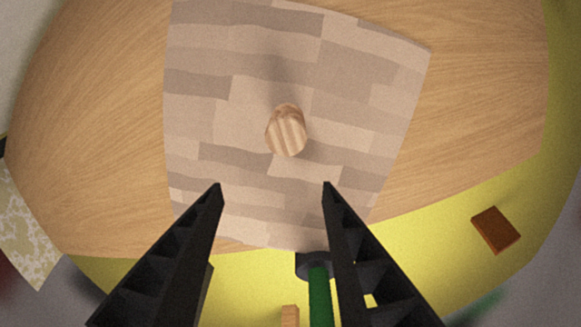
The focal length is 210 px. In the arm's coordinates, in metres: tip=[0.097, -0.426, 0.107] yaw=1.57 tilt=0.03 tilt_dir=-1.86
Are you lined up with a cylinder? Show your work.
Cylinder: at (286, 130)
Going straight down, the gripper lands at: (280, 139)
Gap right in the image ≈ 0.006 m
Gap up in the image ≈ 0.009 m
Image right, in the arm's axes = (cos(yaw), sin(yaw)) = (cos(1.57), sin(1.57)) = (0.001, 1.000)
Image up, in the arm's axes = (-sin(yaw), cos(yaw)) = (-1.000, 0.001)
Move = gap right * image right + gap up * image up = 0.006 * (0.001, 1.000) + 0.009 * (-1.000, 0.001) = (-0.009, 0.006) m
Goal = tip + move = (0.097, -0.426) + (-0.009, 0.006) = (0.088, -0.420) m
Distance to move = sqrt((-0.009)^2 + 0.006^2) = 0.011 m
Lined up (within 0.02 m)? 0.011 < 0.02, so yes
